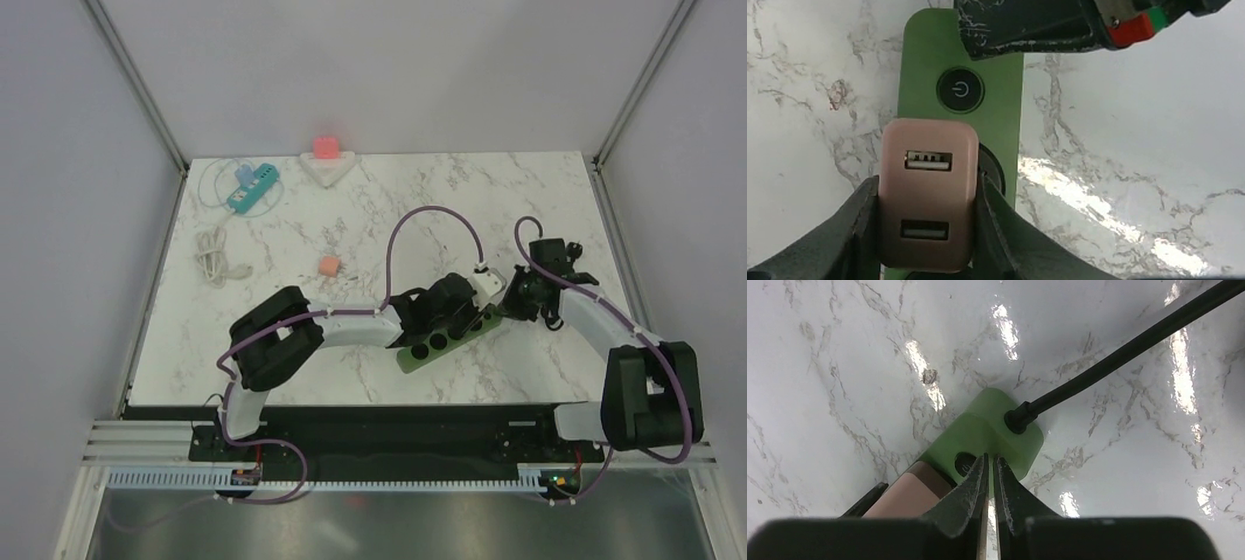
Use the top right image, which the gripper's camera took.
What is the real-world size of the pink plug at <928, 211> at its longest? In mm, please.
40

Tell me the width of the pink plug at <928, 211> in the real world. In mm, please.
26

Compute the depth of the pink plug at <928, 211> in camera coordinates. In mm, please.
123

